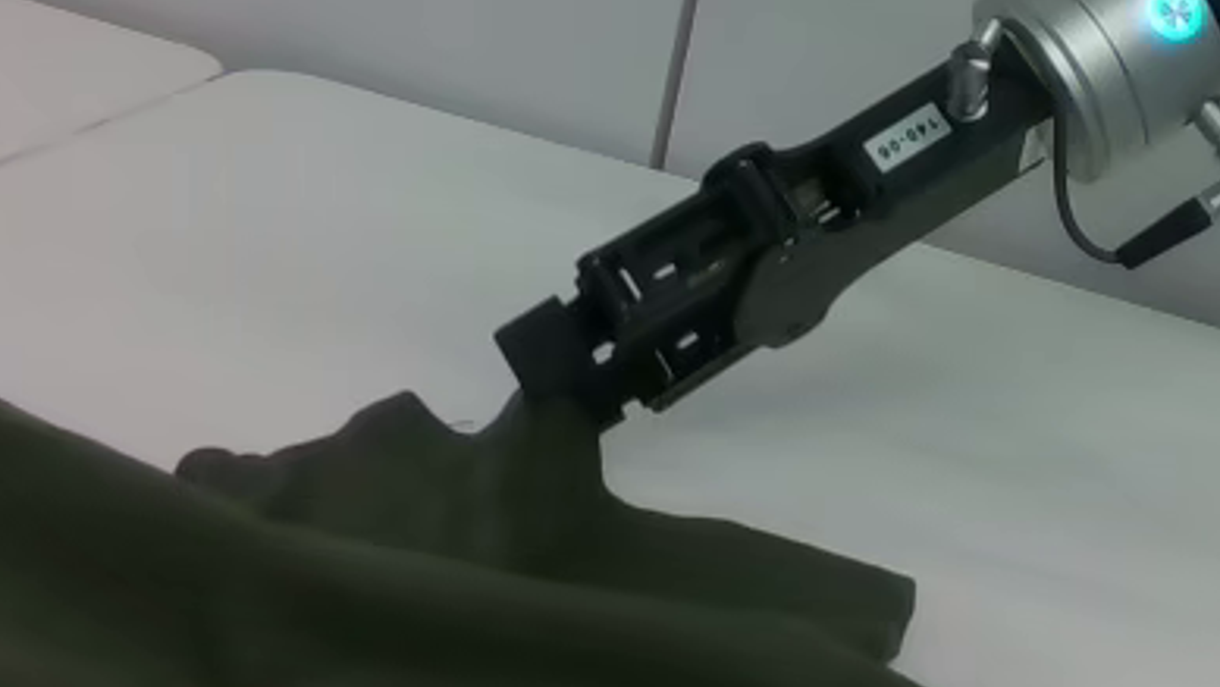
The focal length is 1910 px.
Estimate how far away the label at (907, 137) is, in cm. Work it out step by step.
True size ≈ 2.1 cm
Edges: (873, 156), (942, 118)
Apparent size = √((942 − 873)² + (156 − 118)²) = 79 px
Distance from the camera = focal length × true size / apparent size = 1910 × 2.1 / 79 = 50.8 cm
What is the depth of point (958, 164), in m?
0.499
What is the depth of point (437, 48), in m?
0.808
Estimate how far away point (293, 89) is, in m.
0.788
